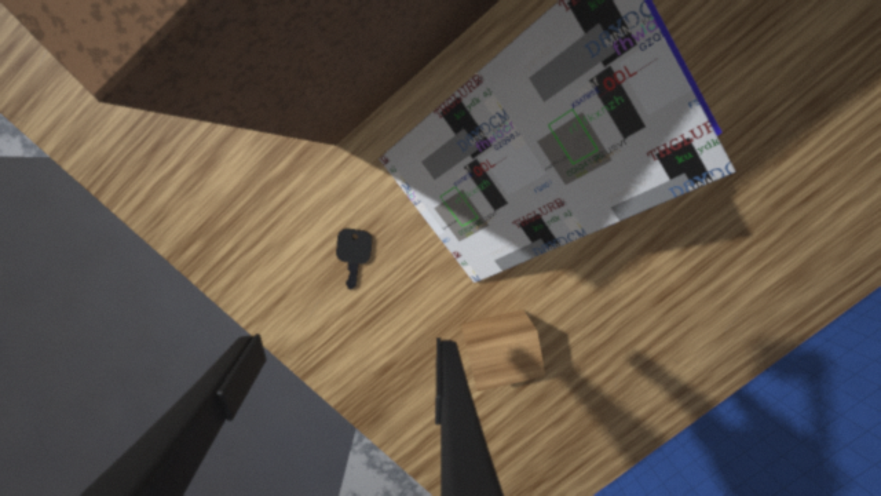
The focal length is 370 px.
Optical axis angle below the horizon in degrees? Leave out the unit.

77

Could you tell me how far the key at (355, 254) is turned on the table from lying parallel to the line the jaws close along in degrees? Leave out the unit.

83

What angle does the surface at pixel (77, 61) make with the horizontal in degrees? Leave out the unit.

0

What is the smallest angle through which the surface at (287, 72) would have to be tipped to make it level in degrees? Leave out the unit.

90

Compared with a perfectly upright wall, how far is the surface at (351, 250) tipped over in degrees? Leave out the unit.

90

